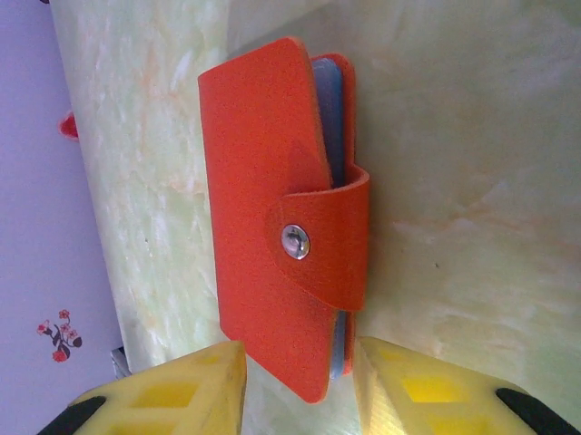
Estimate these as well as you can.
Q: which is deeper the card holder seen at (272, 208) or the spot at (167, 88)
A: the spot at (167, 88)
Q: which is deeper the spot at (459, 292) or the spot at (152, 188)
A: the spot at (152, 188)
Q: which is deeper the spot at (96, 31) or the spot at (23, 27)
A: the spot at (23, 27)
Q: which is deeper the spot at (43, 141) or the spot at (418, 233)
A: the spot at (43, 141)
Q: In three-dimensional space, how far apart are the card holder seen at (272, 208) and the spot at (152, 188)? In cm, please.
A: 16.6 centimeters
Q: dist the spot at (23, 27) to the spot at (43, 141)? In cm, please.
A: 14.2 centimeters
